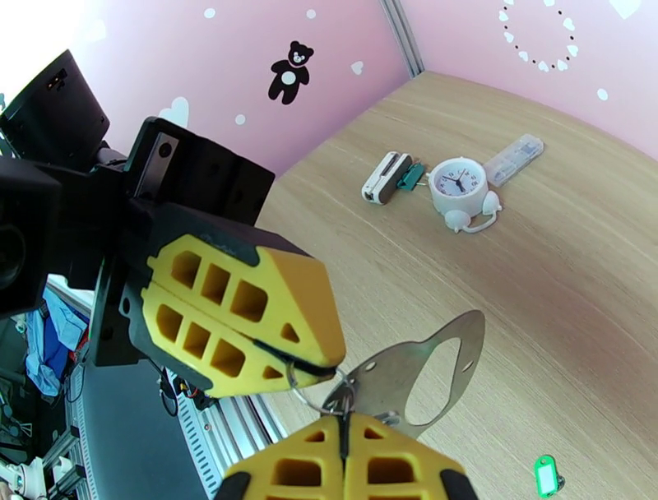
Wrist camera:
Which is the far one, the white clock at (456, 186) or the green-headed key at (546, 474)?
Answer:
the white clock
distance camera point (583, 101)
Answer:
44.9 cm
From the camera, how far is point (183, 249)?
Answer:
9.9 cm
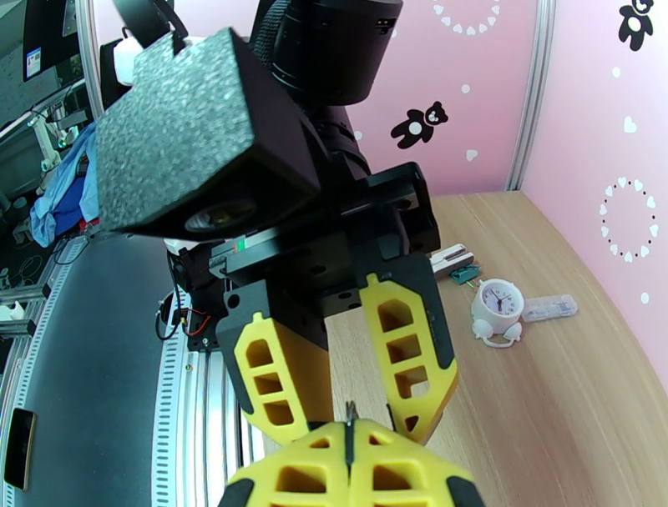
Which is the far one, point (82, 263) or point (200, 398)?
Answer:
point (82, 263)
distance camera the white-and-green block at (454, 265)
Answer:
61.7 cm
From the camera, how far is the small white clock at (498, 307)?
Answer:
53.7 cm
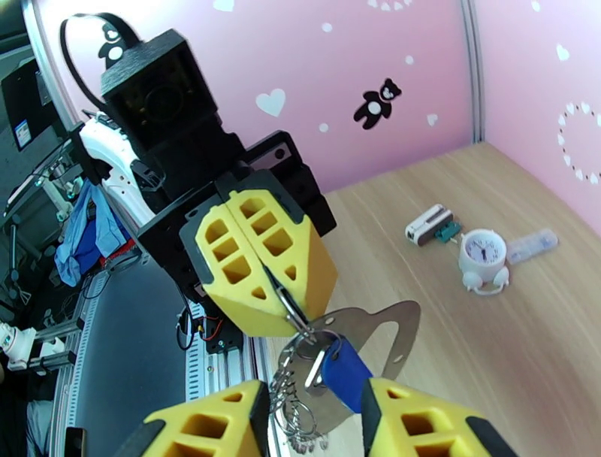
Which is the far one, the blue key at (345, 373) or point (59, 349)?
Answer:
point (59, 349)
distance camera point (125, 345)
Answer:
56.1 cm
From the camera, how far is point (274, 368)?
Answer:
46.6 cm
